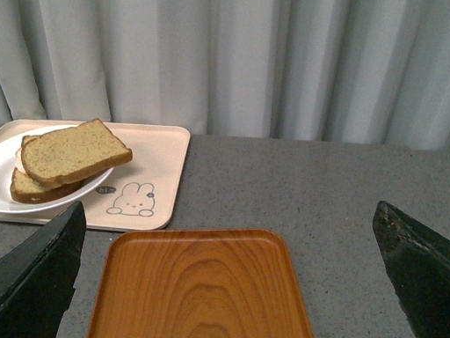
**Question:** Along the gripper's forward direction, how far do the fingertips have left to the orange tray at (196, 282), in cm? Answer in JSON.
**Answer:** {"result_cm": 18.7}

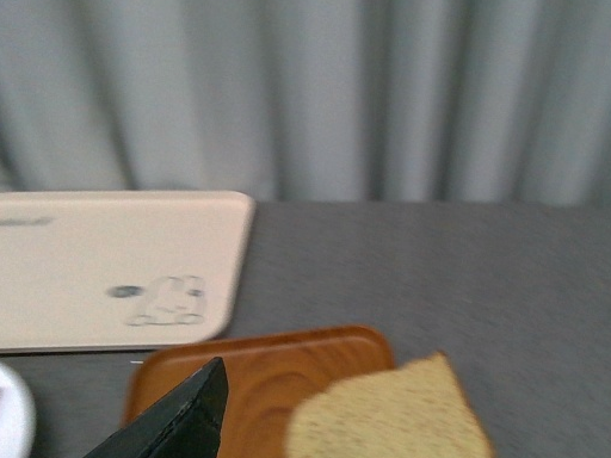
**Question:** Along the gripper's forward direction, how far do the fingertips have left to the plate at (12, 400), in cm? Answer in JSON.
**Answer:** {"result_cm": 17.8}

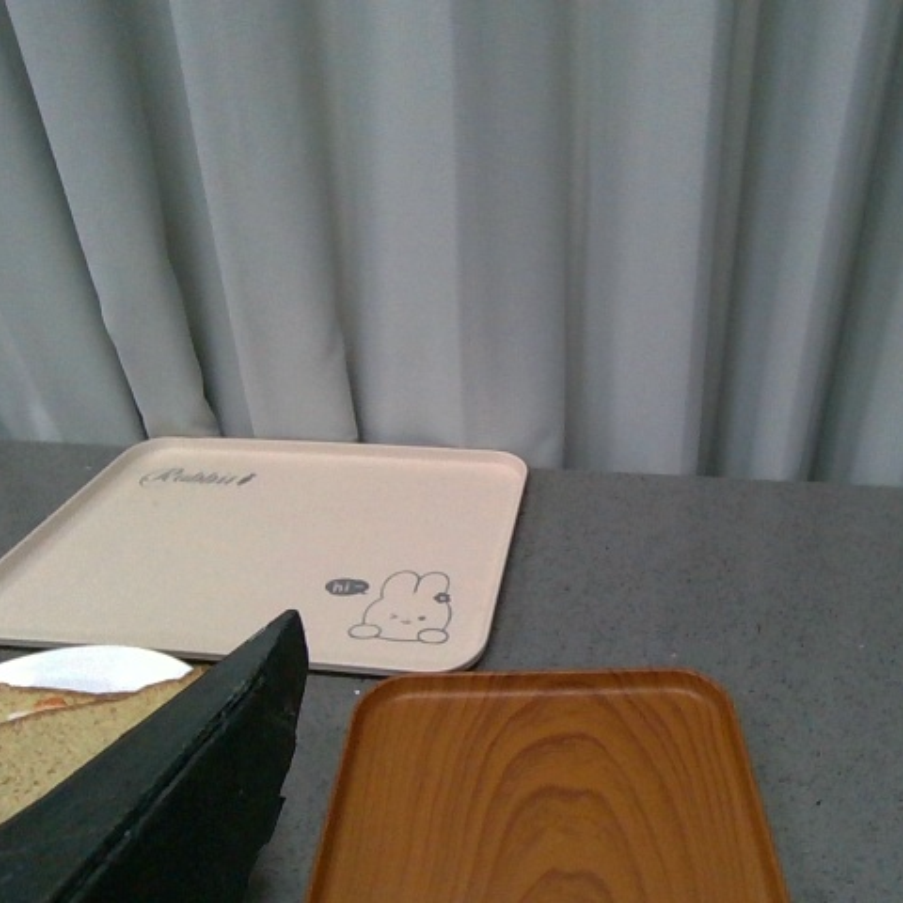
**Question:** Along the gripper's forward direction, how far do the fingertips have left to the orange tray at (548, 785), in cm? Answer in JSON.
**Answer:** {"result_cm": 18.7}

